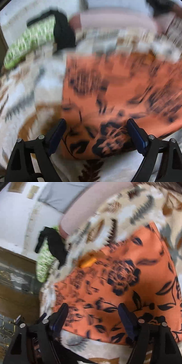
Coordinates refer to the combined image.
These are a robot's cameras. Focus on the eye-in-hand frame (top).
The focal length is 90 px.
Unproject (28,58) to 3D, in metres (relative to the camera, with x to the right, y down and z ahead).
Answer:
(-0.372, -0.195, 0.385)

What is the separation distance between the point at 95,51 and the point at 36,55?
329 mm

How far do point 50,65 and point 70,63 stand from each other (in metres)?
0.07

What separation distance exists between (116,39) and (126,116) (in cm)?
40.5

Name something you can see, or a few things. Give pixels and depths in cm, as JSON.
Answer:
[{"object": "orange cloth", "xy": [124, 86], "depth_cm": 14.7}, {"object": "blanket", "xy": [26, 91], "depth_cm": 21.3}]

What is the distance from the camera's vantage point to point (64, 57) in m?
0.28

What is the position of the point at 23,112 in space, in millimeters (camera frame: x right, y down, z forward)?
(-172, 50, 163)

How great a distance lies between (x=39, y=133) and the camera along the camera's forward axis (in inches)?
4.98

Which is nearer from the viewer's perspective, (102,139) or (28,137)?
(102,139)

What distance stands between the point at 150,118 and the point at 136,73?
102mm

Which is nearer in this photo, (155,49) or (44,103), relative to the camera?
(44,103)

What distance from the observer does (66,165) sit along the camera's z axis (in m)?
0.09

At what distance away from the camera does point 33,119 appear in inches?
5.75

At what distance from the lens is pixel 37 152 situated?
0.05 metres

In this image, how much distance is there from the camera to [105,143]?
96mm

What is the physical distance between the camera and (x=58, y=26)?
1.132 ft

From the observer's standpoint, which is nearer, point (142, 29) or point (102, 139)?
point (102, 139)

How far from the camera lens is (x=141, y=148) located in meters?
0.06
